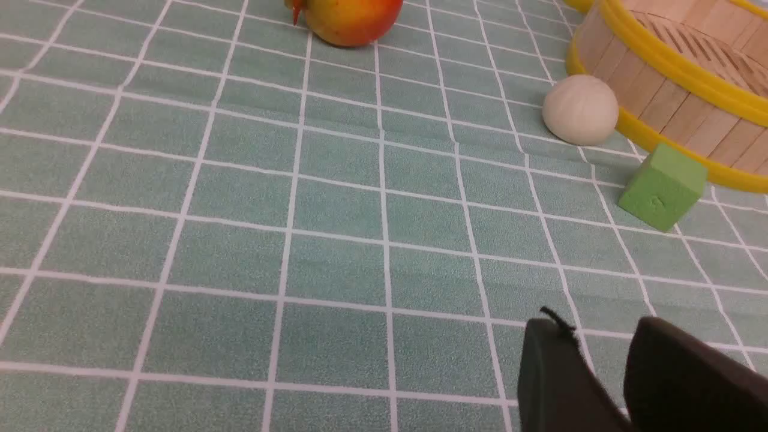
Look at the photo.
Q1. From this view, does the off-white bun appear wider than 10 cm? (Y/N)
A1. N

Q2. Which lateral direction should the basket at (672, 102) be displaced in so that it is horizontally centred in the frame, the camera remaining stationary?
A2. left

